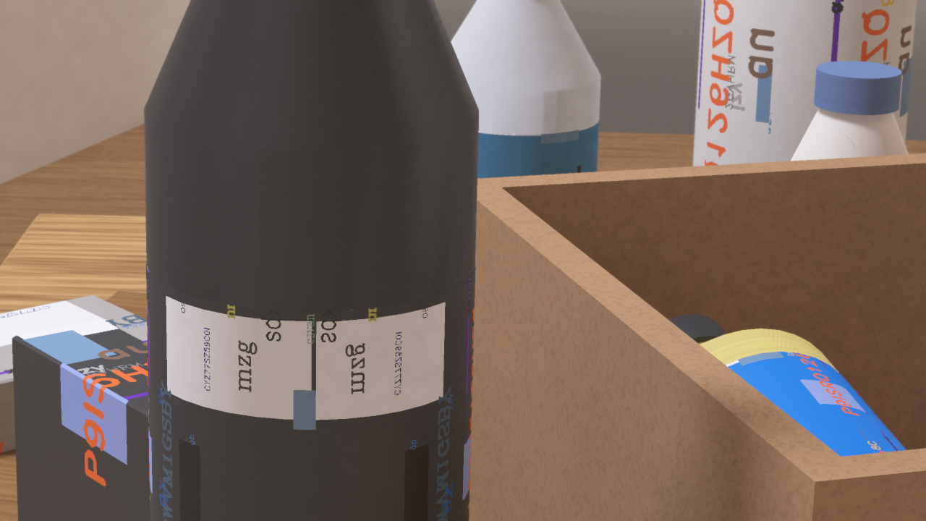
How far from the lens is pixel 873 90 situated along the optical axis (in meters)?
0.805

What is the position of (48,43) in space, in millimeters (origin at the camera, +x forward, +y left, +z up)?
(4860, 873, 457)

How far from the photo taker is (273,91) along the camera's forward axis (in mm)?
491

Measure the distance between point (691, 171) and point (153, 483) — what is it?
266mm

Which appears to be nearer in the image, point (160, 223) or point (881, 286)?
point (160, 223)

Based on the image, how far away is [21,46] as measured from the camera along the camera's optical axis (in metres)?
4.763

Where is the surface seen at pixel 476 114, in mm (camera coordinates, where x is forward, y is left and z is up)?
(521, -3, 33)

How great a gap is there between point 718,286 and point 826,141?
0.294 ft

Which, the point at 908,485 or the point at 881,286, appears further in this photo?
the point at 881,286

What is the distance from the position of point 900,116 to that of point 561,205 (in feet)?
0.887

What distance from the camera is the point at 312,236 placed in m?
0.495

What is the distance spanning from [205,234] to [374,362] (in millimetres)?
46

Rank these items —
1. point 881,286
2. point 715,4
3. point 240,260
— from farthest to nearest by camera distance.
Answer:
1. point 715,4
2. point 881,286
3. point 240,260

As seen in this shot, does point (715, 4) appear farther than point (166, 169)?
Yes

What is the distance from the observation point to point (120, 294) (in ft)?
3.291

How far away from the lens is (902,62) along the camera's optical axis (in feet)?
3.090

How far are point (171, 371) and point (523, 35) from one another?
15.05 inches

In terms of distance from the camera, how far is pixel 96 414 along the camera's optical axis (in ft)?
2.016

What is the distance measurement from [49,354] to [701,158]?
1.316ft

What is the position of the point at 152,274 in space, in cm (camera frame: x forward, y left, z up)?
(52.2, 7.0, -0.3)

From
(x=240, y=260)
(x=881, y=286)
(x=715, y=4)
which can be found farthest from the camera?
(x=715, y=4)

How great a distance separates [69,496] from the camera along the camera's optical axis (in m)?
0.635

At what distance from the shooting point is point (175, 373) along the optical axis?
517 millimetres
